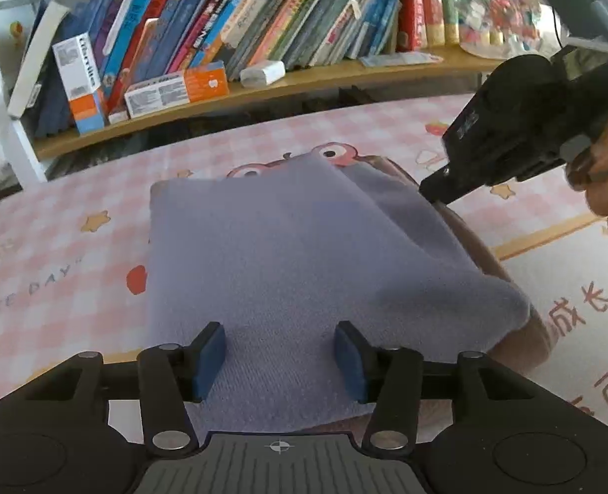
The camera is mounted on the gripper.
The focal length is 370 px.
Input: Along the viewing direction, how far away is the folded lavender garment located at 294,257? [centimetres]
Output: 18.9 centimetres
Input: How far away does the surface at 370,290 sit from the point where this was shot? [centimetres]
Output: 16.7 centimetres
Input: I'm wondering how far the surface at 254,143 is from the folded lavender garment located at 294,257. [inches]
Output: 10.9 inches
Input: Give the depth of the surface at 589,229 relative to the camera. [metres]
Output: 0.253 metres
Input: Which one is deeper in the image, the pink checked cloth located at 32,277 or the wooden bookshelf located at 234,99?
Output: The wooden bookshelf
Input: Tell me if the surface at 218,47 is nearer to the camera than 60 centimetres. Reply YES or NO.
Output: YES
